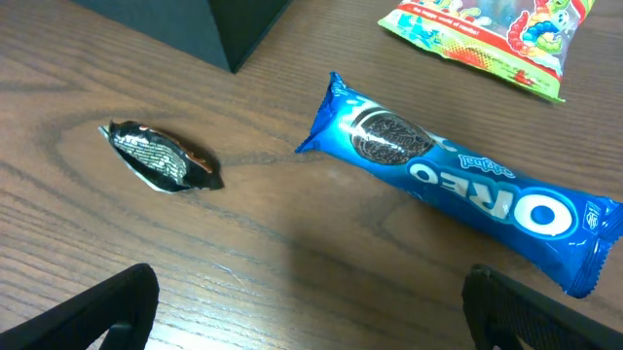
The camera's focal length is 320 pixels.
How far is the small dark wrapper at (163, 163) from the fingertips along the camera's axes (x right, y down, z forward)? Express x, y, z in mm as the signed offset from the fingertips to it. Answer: (-88, -41, 96)
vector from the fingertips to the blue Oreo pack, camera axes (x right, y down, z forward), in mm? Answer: (129, -9, 67)
